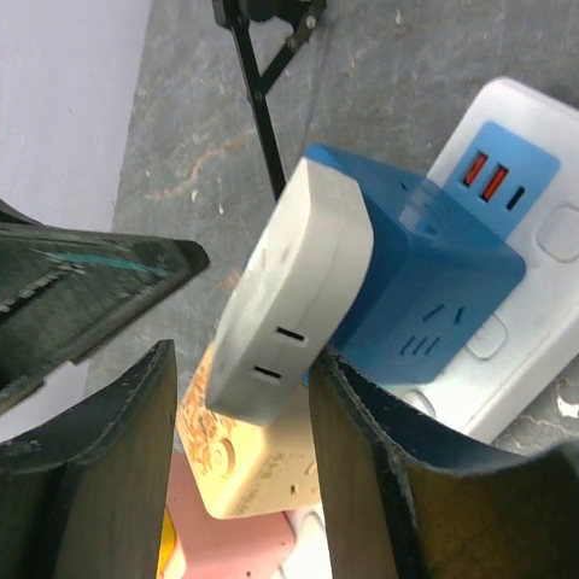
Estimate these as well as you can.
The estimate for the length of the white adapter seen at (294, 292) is 2.7 inches.
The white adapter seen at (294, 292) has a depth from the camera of 4.6 inches.
